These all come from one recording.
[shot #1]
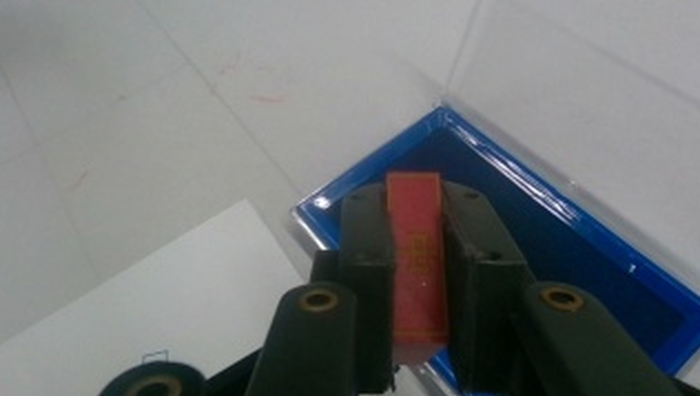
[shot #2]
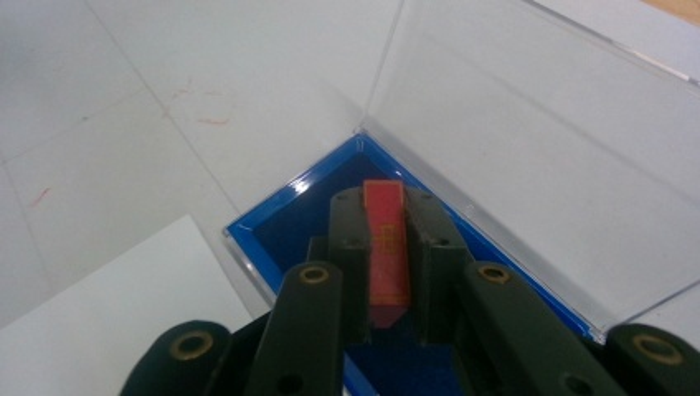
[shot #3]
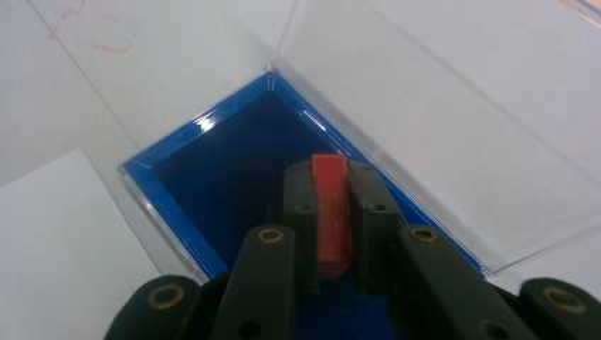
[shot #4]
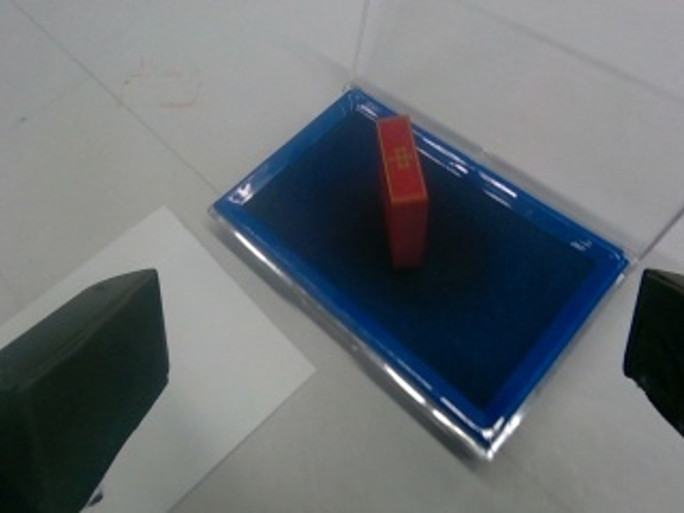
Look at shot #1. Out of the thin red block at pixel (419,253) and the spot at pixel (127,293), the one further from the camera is the spot at pixel (127,293).
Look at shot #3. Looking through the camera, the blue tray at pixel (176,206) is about 5 inches away.
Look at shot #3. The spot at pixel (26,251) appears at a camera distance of 5 inches.
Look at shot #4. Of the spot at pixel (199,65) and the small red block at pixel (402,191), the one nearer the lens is the small red block at pixel (402,191).
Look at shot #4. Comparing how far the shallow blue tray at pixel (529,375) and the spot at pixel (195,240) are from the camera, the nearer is the shallow blue tray at pixel (529,375).
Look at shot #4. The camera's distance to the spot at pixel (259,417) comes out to 6 inches.
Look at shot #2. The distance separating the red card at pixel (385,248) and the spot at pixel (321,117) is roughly 5 inches.
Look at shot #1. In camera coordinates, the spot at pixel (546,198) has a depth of 7 inches.
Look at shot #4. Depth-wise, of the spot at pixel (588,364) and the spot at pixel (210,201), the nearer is the spot at pixel (588,364).
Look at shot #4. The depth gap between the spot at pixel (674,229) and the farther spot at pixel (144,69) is 3 inches.
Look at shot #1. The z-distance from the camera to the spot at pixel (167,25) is 12 inches.
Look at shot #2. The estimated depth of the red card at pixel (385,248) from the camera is 4 inches.
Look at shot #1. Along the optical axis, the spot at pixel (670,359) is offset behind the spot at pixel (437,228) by 2 inches.
